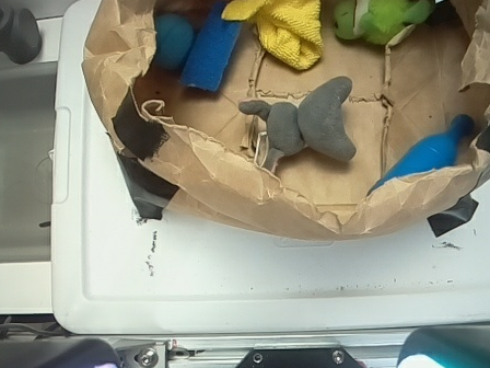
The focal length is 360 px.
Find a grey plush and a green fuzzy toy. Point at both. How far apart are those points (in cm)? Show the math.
Grey plush: pixel (313, 125), depth ~ 25.1 cm
Green fuzzy toy: pixel (376, 15), depth ~ 27.0 cm
Offset across the image ~ 10.8 cm
Depth offset = 27.0 - 25.1 = 1.9 cm
Distance = sqrt(offset across the image**2 + depth offset**2) = sqrt(10.8**2 + 1.9**2) = 11.0 cm
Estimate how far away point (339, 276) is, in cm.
28.2
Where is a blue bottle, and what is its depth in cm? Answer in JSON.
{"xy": [434, 152], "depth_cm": 25.4}
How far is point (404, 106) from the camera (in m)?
0.291
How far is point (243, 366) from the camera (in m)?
0.268
